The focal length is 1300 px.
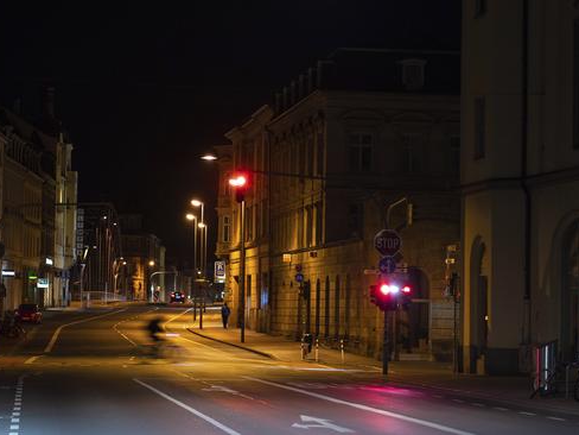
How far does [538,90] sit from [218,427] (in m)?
21.8

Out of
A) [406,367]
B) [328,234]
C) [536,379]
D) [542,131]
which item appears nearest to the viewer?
[536,379]

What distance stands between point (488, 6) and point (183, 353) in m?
22.6

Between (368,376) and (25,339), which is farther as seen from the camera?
(25,339)

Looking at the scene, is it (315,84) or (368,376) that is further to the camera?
(315,84)

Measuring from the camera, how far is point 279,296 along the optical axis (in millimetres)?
77634

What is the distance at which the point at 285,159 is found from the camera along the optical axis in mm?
76642

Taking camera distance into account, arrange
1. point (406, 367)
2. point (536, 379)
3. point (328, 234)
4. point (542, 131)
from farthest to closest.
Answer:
point (328, 234) → point (406, 367) → point (542, 131) → point (536, 379)

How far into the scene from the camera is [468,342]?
139 ft

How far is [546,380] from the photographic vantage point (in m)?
30.4

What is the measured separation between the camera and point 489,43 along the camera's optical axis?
41418 millimetres

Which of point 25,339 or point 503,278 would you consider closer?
point 503,278

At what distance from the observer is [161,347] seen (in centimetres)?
6265

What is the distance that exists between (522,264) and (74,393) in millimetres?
16202

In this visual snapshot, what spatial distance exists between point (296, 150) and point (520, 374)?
116 ft

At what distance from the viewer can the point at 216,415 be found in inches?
924

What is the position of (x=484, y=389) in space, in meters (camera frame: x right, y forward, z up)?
(5.05, 33.85, -4.44)

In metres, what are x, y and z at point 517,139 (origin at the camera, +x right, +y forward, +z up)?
(7.08, 40.62, 2.41)

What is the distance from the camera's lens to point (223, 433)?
19.9 m

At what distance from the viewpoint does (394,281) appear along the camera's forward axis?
4363 cm

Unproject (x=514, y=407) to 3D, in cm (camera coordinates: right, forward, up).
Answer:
(487, 2836, -410)

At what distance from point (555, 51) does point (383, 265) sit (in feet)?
28.5

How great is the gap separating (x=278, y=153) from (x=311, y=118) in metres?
9.62
